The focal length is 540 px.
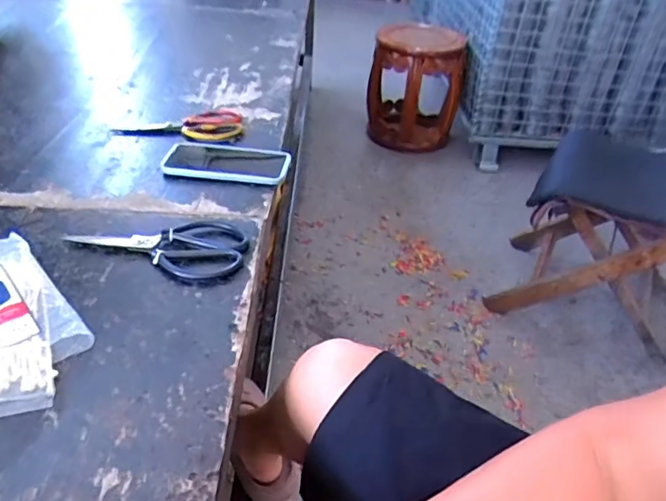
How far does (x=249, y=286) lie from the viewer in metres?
0.556

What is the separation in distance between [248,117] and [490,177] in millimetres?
1118

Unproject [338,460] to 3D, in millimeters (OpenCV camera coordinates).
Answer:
(4, 168, 430)

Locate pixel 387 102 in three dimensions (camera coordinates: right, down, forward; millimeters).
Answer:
(195, -526, 1910)

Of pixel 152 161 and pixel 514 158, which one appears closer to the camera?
pixel 152 161

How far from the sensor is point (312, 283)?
4.526ft

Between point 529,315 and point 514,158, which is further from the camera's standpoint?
point 514,158

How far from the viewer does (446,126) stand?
1.963 meters

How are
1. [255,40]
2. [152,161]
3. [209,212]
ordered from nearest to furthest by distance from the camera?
[209,212] < [152,161] < [255,40]

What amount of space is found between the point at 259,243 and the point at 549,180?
2.685ft

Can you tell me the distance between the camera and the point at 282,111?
902 mm

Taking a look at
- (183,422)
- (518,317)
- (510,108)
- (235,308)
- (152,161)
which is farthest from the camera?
(510,108)

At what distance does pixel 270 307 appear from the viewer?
43.10 inches

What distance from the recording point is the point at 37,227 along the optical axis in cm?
61.8

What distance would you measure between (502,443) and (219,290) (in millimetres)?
303

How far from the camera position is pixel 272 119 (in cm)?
87.6

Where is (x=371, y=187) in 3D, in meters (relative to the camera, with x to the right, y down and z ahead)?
(0.123, -0.201, 1.725)

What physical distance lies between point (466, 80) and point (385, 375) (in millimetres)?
1564

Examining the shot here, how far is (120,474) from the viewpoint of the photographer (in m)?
0.395

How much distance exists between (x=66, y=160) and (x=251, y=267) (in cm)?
35.2

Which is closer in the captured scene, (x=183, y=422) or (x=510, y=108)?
(x=183, y=422)

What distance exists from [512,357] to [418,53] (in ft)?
3.232

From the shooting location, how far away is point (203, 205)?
2.195 feet
